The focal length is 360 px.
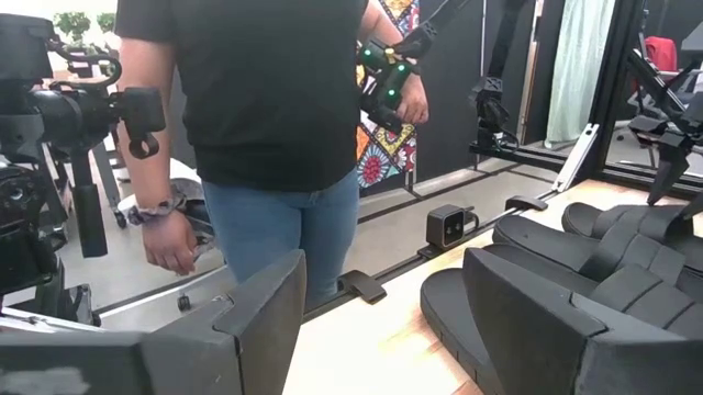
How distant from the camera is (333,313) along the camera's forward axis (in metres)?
0.370

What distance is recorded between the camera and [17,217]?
34.8 centimetres

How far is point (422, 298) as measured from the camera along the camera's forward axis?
0.349 meters

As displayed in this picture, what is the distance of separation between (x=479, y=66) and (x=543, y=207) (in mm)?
2662

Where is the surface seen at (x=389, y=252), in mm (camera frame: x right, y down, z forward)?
(216, 307, 2072)

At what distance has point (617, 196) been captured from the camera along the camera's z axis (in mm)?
620

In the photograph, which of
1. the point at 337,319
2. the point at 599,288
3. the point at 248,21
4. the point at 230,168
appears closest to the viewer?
the point at 599,288

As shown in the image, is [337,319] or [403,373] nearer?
[403,373]

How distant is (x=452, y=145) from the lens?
10.015ft

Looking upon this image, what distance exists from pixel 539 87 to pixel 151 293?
370.8cm

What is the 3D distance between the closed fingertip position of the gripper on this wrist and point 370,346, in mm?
246

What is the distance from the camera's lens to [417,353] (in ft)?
1.037

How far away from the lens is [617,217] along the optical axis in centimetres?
43.6

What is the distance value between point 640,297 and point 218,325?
34.0 cm

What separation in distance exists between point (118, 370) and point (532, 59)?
3934 mm

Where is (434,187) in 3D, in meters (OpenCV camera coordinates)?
(0.706, -0.111, 3.065)

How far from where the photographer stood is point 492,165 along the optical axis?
3.575 metres

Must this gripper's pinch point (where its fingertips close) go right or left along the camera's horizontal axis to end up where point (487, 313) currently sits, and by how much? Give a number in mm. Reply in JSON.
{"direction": "right", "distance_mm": 24}

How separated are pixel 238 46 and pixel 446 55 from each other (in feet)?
8.119

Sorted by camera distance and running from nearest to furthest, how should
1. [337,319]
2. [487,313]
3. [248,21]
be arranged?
[487,313], [337,319], [248,21]

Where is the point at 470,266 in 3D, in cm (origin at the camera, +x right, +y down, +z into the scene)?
(3.4, 1.9, 10.1)

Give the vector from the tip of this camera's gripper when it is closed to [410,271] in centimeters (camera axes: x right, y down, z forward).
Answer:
(6.0, 6.8, 32.4)

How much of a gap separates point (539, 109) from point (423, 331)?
3.893m

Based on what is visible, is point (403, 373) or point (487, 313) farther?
point (403, 373)

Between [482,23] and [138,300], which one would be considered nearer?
[138,300]

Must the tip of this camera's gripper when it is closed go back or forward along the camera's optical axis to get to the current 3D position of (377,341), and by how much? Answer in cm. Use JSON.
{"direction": "forward", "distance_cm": 22.1}

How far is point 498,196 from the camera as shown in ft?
9.405
